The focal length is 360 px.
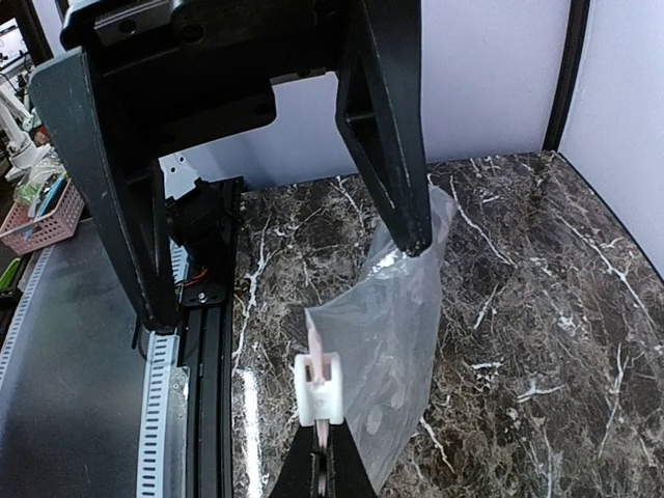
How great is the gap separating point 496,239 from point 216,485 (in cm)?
52.5

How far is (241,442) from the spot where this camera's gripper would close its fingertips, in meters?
0.33

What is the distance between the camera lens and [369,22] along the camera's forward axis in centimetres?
7.7

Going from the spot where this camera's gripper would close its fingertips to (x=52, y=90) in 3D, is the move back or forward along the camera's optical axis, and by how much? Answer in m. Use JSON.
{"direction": "back", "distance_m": 0.030}

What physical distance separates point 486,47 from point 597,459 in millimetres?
687

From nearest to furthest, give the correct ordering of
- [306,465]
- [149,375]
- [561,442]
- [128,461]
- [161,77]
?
[306,465] < [161,77] < [561,442] < [128,461] < [149,375]

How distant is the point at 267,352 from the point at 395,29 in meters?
0.42

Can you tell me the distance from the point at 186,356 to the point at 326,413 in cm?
44.3

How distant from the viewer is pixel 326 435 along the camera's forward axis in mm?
81

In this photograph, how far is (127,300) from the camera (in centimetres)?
52.4

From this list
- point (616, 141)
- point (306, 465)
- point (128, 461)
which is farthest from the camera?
point (616, 141)

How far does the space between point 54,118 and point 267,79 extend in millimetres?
74

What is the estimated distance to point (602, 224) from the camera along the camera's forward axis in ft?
1.68

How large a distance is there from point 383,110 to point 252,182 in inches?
26.39

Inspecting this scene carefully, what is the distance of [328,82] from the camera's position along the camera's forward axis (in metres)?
0.59

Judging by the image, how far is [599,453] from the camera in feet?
0.93

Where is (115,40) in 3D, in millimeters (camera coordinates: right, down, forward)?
(-56, -57, 73)

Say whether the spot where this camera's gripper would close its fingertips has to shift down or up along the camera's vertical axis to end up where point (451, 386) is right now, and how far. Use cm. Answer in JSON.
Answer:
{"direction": "down", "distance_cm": 11.0}

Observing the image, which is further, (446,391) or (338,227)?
(338,227)

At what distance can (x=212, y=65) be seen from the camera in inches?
3.88

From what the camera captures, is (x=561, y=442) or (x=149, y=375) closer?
(x=561, y=442)

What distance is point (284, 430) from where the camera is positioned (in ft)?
1.22

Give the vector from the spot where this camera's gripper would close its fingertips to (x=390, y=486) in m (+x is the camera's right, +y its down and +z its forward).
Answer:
(0.072, 0.198, 0.221)

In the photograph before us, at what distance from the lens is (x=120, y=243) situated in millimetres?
78

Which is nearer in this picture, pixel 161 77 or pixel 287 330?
pixel 161 77

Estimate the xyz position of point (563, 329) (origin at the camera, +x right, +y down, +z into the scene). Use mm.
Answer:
(331, 109, 401)

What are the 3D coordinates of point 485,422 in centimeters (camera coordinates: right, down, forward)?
(18.6, 19.7, 34.4)
